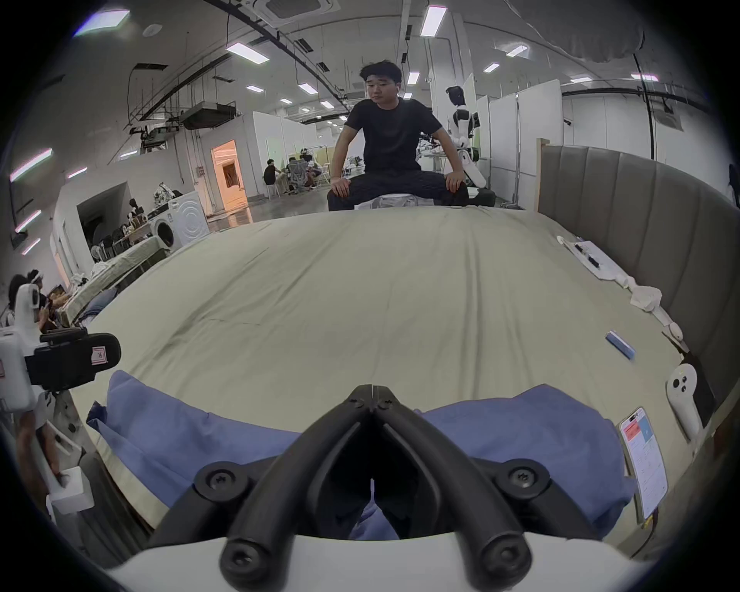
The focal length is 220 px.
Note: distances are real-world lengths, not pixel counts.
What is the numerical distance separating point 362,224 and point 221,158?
7.969 metres

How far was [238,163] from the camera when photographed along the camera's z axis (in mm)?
5378

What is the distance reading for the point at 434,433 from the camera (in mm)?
61

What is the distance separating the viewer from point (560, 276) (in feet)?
1.194

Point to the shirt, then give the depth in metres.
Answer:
(200, 433), 0.169 metres

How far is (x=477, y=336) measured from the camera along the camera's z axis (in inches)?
10.72

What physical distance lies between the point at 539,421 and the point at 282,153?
842.5 centimetres

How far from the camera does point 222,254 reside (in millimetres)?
689

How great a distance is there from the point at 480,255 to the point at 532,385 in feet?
1.134

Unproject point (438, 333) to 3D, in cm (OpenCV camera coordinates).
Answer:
(9.3, 5.0, 28.6)

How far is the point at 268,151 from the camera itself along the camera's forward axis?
18.157 ft

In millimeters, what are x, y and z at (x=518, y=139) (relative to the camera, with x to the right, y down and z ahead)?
(2086, -2197, 2069)

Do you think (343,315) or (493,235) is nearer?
(343,315)

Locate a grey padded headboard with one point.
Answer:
[641, 224]

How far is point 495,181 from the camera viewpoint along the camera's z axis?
312.1cm

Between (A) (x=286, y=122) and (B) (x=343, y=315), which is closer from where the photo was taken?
(B) (x=343, y=315)

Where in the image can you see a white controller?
(685, 396)

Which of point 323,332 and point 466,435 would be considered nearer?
point 466,435

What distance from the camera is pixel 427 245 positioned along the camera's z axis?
21.08 inches

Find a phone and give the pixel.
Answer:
(644, 451)

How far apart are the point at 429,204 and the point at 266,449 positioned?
4.639 ft
